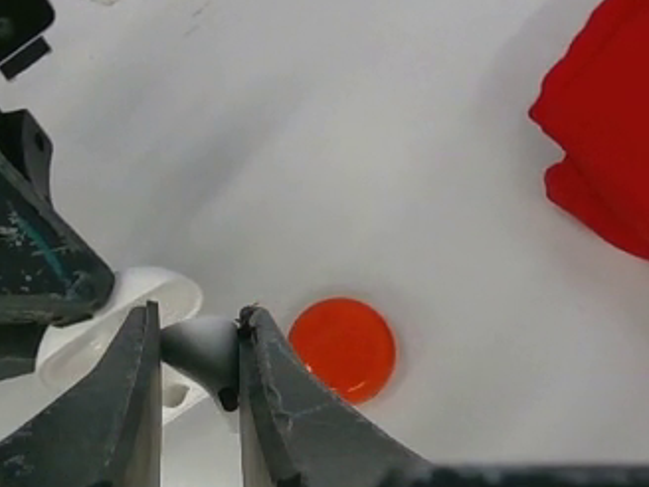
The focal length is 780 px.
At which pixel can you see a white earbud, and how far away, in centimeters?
(216,345), 13.9 centimeters

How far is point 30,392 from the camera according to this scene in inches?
14.63

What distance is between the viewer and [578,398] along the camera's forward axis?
1.144 ft

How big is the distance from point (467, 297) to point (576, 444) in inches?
3.03

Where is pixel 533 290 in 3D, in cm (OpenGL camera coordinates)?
(9.4, -2.1, -37.0)

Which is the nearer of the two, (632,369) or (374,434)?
(374,434)

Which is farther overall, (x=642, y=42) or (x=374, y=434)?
(x=642, y=42)

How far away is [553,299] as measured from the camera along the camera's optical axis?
1.206ft

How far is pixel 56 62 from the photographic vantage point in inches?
17.99

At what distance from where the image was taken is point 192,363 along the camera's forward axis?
0.138m

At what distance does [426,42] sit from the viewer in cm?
43.3

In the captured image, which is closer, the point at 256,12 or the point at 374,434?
the point at 374,434

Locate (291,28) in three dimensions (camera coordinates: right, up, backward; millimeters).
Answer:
(-19, 124, -446)

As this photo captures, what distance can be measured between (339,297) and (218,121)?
0.408ft

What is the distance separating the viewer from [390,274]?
38.0 centimetres

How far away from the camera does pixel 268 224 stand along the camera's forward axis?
0.397 m

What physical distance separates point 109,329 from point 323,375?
6.68 inches

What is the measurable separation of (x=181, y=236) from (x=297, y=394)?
12.18 inches
